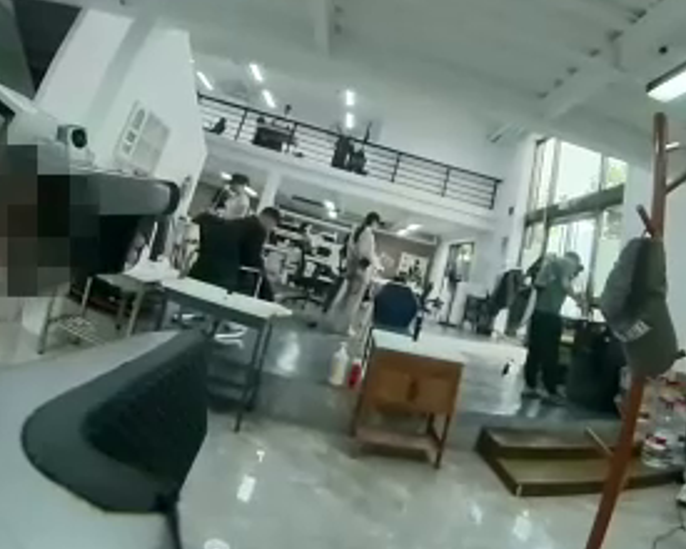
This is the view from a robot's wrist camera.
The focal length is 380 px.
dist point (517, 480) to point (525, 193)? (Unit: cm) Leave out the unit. 438.5
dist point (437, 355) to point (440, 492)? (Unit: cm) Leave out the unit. 86.3
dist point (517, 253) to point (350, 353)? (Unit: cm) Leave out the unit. 369.1
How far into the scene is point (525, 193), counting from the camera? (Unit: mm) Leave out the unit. 5350
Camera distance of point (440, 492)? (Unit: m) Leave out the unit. 2.263
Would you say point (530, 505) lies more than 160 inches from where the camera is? No
